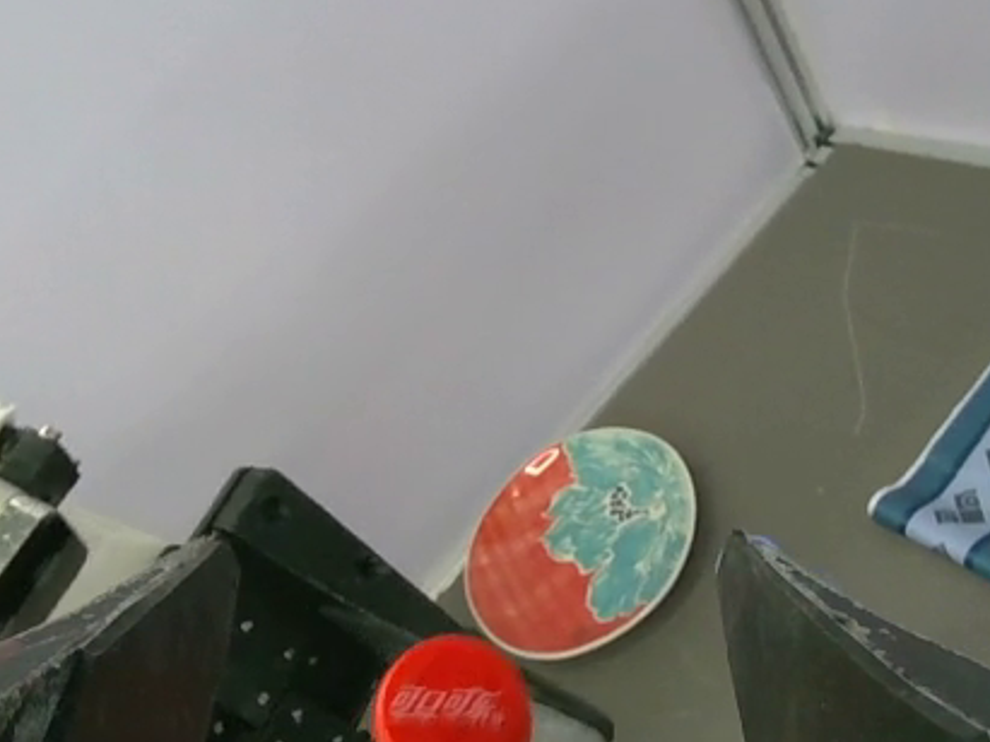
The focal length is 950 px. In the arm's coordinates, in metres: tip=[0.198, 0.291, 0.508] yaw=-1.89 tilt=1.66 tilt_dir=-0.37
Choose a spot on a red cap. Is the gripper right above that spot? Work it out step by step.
Red cap: at (451, 716)
Going straight down, the gripper lands: below the image
Error right in the image: about -0.027 m
Error up in the image: about -0.005 m (as if seen from straight overhead; perspective puts the point's pixel above the landing spot)
Image right, in the arm's axes = (cos(yaw), sin(yaw)) = (cos(-1.89), sin(-1.89)) = (-0.314, -0.949)
Image up, in the arm's axes = (-sin(yaw), cos(yaw)) = (0.949, -0.314)
Move = error right * image right + error up * image up = -0.027 * (-0.314, -0.949) + (-0.005) * (0.949, -0.314) = (0.004, 0.027) m
New position = tip + move = (0.198, 0.291) + (0.004, 0.027) = (0.202, 0.318) m
Length of the move = sqrt(0.004^2 + 0.027^2) = 0.027 m
Lined up (within 0.02 m)? 0.027 >= 0.02, so no
